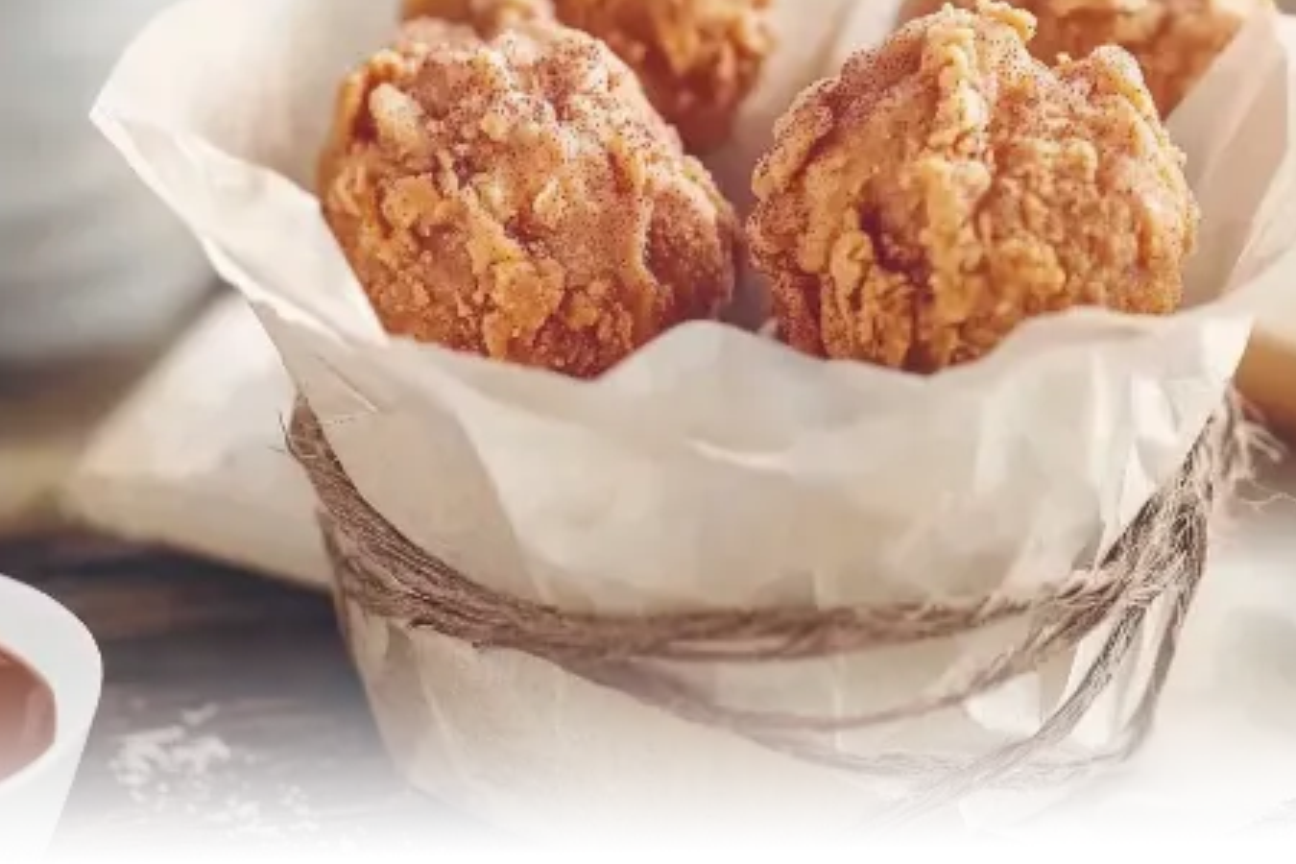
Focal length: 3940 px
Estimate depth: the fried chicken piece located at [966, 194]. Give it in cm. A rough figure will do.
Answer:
49 cm
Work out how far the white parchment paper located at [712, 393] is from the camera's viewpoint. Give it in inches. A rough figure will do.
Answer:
19 in
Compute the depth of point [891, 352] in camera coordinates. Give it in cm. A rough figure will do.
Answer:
50 cm
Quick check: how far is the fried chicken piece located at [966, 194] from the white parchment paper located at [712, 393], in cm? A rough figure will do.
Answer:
4 cm
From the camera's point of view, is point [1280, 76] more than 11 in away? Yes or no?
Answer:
Yes
